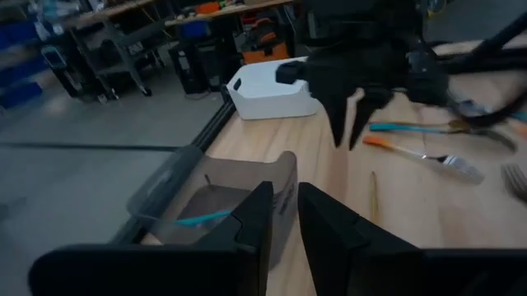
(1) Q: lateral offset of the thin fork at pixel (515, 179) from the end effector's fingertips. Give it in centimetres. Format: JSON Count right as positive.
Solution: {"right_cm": 30.0}
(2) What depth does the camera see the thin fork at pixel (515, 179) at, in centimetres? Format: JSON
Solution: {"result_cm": 32.7}
